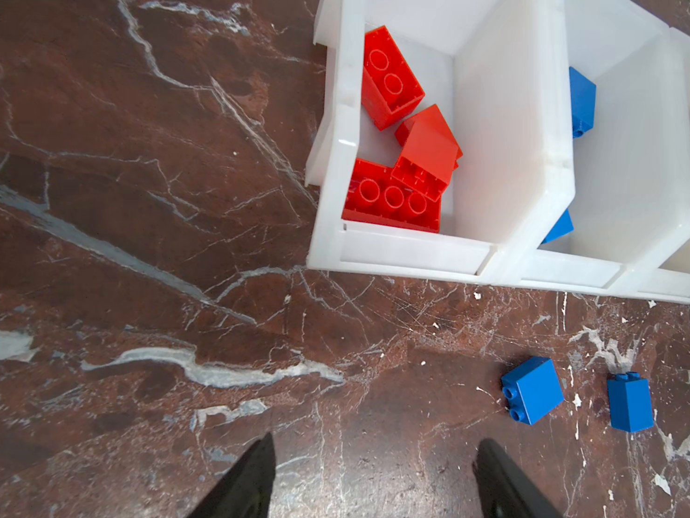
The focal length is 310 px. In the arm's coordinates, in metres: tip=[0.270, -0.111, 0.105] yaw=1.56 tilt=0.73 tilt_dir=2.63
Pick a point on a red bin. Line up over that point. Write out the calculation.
Red bin: pixel (331, 146)
Going straight down, the gripper lands at: (310, 397)
Error right in the picture ≈ -0.010 m (measured in the arm's xy plane; from this camera angle, the point appears right of the landing spot)
Error up in the picture ≈ 0.102 m
Picture right, in the arm's axes = (cos(yaw), sin(yaw)) = (cos(1.56), sin(1.56)) = (0.011, 1.000)
Picture up, in the arm's axes = (-sin(yaw), cos(yaw)) = (-1.000, 0.011)
Move = error right × picture right + error up × picture up = -0.010 × (0.011, 1.000) + 0.102 × (-1.000, 0.011) = (-0.102, -0.009) m
Target = tip + move = (0.270, -0.111) + (-0.102, -0.009) = (0.168, -0.120) m
Length of the move = √((-0.102)² + (-0.009)²) = 0.102 m
Lined up before the move (within 0.02 m)? 0.102 ≥ 0.02, so no
